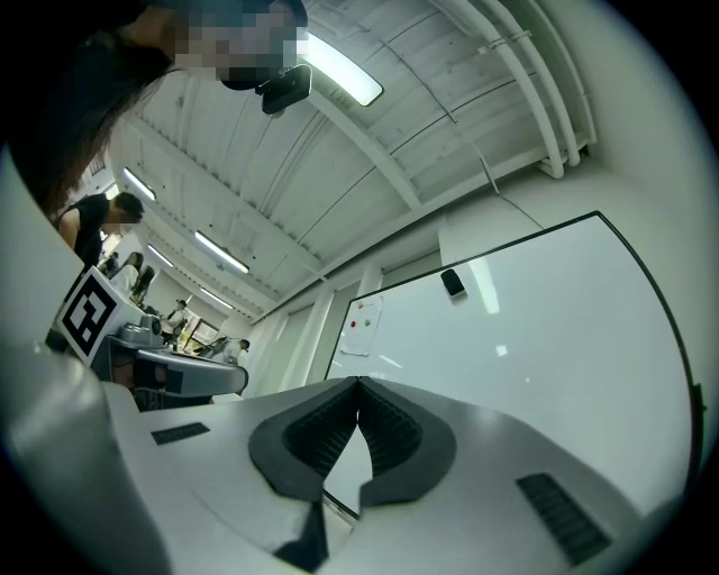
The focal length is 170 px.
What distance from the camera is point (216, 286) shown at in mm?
4515

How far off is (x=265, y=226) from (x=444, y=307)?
8.028 feet

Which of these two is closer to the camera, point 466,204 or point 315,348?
point 466,204

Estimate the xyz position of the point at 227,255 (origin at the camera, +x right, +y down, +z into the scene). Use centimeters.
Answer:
(-230.5, -64.1, 250.7)

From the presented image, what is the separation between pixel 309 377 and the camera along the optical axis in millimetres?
1870

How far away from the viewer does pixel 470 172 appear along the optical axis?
1.145 metres

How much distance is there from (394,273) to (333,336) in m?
1.026

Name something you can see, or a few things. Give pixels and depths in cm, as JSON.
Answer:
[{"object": "eraser", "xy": [452, 282], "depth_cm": 53.4}]

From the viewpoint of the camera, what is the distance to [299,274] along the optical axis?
3.045 meters

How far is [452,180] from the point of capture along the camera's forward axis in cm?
125.7

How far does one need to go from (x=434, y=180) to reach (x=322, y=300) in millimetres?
2017

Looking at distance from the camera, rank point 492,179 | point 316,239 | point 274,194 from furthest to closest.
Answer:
point 316,239 → point 274,194 → point 492,179

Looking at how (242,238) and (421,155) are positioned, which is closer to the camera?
(421,155)

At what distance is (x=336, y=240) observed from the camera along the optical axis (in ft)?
7.272

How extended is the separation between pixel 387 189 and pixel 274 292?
3.480 metres

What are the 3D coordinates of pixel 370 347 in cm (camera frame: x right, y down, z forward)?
(4.4, 22.9, 68.0)

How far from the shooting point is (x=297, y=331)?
2.988 meters

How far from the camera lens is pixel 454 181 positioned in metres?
1.258
